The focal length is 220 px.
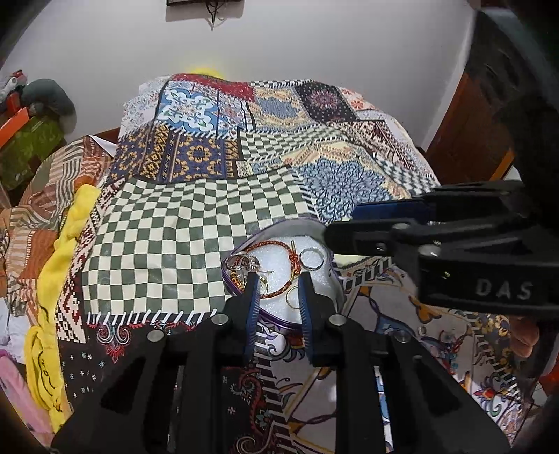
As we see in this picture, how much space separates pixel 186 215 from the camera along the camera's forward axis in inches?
8.62

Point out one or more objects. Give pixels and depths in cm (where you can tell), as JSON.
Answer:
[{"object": "wooden door", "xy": [468, 129]}, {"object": "purple-rimmed jewelry box", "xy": [280, 323], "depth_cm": 14.0}, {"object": "patchwork quilt", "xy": [196, 244], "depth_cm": 20.1}, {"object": "silver ring", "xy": [312, 259]}, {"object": "orange-red beaded bracelet", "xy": [292, 251]}]

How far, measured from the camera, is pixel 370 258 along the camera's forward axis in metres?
0.200

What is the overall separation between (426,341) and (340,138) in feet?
1.138

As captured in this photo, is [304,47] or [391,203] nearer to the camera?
[391,203]

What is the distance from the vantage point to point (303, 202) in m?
0.244

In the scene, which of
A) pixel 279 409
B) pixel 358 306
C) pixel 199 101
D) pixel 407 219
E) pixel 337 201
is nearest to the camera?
pixel 407 219

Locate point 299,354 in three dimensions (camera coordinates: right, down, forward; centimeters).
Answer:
(1.5, 10.2, 14.7)

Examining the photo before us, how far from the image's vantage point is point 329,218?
23.9 centimetres

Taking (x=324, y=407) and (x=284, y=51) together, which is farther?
(x=284, y=51)

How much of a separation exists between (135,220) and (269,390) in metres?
0.208

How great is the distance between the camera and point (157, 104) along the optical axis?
0.327 metres

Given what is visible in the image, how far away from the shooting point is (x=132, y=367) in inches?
1.84

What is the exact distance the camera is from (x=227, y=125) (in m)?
0.377

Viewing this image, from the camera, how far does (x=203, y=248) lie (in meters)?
0.201

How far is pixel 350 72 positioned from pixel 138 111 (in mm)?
1326

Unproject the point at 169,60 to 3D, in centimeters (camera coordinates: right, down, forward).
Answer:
(-60.2, -89.5, 78.9)

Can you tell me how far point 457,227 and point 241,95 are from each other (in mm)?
598
